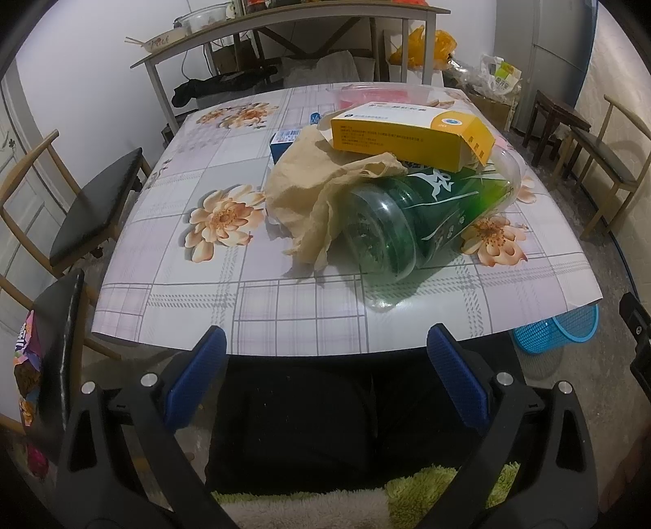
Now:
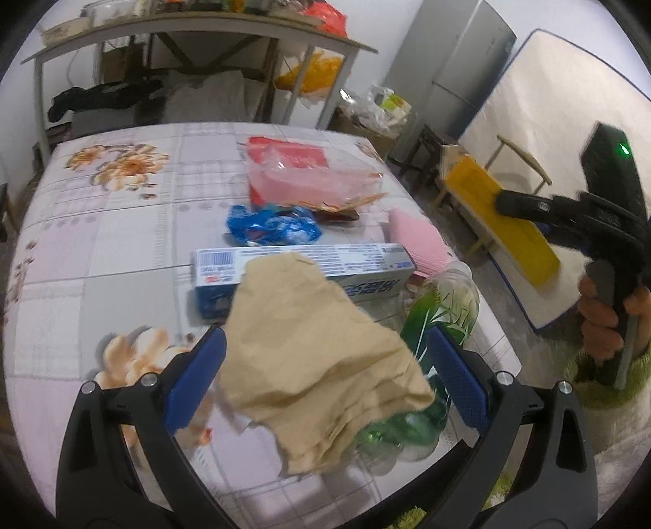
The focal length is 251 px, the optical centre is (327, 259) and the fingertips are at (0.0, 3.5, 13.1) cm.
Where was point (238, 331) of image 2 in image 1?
[284, 158]
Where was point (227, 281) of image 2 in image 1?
[290, 140]
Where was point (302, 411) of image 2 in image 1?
[313, 210]
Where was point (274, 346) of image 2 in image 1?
[305, 166]
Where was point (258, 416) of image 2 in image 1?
[285, 219]
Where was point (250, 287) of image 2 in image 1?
[300, 138]
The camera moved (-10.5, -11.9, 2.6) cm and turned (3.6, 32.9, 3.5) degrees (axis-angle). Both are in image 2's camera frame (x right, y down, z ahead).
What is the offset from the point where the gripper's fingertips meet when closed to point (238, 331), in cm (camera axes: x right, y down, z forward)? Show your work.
In image 1: (284, 158)
Lens distortion: too large to triangulate
Depth by eye ≈ 14.0 cm
Right of the camera ≈ -5.4 cm
Down from the camera ≈ 4.3 cm
Offset = (right, down, depth) − fingertips = (-5.4, 4.3, 14.0) − (0.0, 3.5, 13.1) = (-5.4, 0.8, 0.9) cm
Is that point where the fingertips would close? no
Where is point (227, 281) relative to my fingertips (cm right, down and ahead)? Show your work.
In image 1: (290, 140)
Lens distortion: too large to triangulate
Depth by eye ≈ 16.1 cm
Right of the camera ≈ -6.8 cm
Down from the camera ≈ 1.5 cm
Offset = (right, down, depth) − fingertips = (-6.8, 1.5, 16.1) − (0.0, 3.5, 13.1) = (-6.8, -2.0, 3.0) cm
Is that point where the fingertips would close? no
